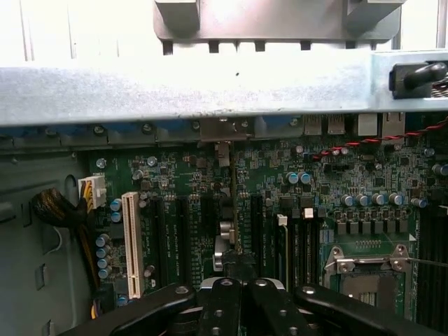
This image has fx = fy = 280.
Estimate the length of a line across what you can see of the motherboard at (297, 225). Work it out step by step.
Actual span ≈ 27.4 cm
Opposite edges: (96, 221), (419, 228)
Apparent span = sqrt((419 - 96)^2 + (228 - 221)^2) = 323 px
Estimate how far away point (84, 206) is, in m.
0.185
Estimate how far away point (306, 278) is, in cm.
23.3
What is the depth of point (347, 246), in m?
0.233
